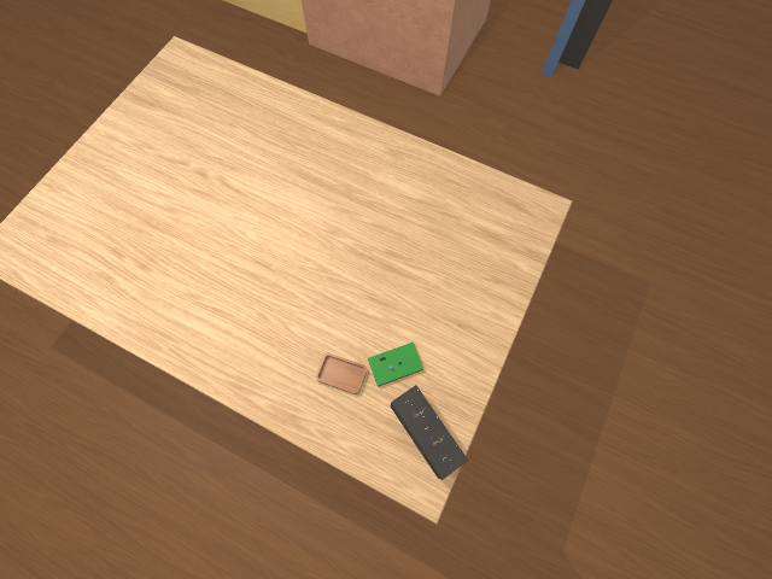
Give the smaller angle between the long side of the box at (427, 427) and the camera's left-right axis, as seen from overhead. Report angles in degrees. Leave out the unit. 56
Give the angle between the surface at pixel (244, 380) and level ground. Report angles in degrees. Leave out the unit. 0
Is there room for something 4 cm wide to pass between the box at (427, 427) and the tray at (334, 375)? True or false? True
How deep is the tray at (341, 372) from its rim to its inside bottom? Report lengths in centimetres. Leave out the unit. 1
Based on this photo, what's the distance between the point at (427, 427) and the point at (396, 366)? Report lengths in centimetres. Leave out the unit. 13
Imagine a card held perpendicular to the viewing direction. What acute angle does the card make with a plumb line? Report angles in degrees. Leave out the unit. 69
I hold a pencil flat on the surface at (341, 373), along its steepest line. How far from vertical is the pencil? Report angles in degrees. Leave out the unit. 90
